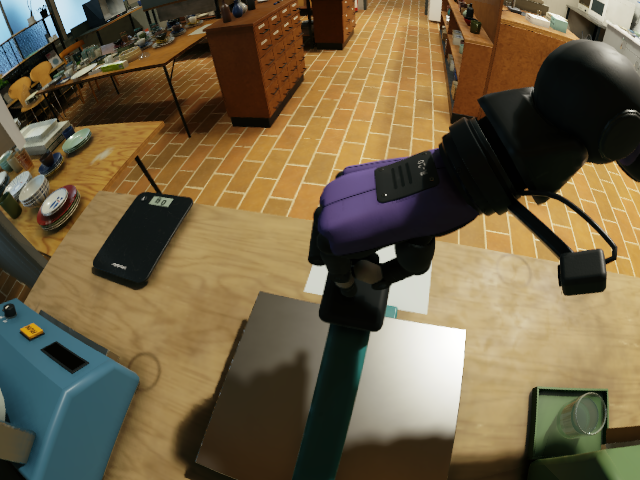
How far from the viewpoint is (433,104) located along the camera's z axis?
8.073 ft

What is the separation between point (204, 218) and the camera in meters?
0.641

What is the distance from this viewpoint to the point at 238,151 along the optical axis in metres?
2.211

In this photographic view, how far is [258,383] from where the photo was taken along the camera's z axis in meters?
0.384

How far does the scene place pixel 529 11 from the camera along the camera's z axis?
179.7 cm

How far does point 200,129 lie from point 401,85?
1.814m

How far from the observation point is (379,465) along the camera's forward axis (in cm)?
31.0

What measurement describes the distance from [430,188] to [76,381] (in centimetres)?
44.6

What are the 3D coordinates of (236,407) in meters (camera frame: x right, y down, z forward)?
(-0.105, 0.210, 0.365)

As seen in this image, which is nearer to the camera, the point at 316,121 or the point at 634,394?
the point at 634,394

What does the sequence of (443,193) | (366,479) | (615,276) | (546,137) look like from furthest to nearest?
(615,276)
(366,479)
(443,193)
(546,137)

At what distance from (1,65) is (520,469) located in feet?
19.734

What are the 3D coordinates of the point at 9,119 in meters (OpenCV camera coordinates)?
(-0.824, -0.320, 0.544)

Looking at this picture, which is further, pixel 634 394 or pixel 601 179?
pixel 601 179

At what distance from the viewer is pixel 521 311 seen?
1.519 ft

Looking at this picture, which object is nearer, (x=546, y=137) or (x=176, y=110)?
(x=546, y=137)

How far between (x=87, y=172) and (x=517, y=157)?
4.732ft

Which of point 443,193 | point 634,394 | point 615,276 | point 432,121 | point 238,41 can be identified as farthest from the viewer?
point 432,121

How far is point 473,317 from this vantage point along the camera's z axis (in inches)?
18.44

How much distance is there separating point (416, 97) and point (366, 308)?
2715mm

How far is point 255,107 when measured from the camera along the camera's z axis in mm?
2224

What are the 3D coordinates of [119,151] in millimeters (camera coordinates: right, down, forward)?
(-834, -368, 1149)

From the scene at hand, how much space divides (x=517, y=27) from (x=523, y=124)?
2.218m
